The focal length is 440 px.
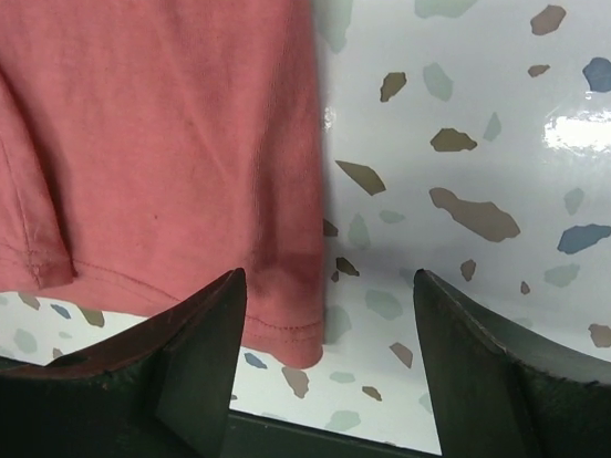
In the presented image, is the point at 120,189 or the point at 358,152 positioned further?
the point at 120,189

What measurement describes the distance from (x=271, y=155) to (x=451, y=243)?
0.068 meters

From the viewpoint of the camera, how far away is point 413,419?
0.190 m

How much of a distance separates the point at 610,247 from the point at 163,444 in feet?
0.442

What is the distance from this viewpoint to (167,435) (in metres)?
0.081

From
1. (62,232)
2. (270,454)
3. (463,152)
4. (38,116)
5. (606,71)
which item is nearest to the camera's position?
(606,71)

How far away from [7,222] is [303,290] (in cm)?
12.5

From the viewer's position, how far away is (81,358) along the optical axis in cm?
7.8

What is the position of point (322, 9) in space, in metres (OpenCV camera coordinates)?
(0.005, -0.064, 0.126)

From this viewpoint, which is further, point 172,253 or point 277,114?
point 172,253

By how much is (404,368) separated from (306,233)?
73 millimetres

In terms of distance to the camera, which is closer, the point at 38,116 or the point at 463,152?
the point at 463,152

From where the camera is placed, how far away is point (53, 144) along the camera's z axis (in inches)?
6.86

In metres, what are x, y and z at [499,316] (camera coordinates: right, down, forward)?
(0.045, 0.020, 0.097)

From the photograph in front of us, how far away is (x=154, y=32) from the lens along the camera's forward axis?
14.2cm

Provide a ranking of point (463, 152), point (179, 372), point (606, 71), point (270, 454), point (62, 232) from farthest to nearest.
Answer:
point (270, 454)
point (62, 232)
point (463, 152)
point (606, 71)
point (179, 372)

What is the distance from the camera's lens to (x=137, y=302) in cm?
19.9

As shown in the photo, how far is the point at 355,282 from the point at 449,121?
7.0 centimetres

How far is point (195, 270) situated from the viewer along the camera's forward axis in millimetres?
182

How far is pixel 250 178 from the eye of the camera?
0.147 m

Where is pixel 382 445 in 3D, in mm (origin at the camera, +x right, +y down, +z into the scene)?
(37, 103, 204)

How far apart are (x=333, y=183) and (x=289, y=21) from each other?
0.053 m

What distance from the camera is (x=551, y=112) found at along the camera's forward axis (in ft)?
0.388
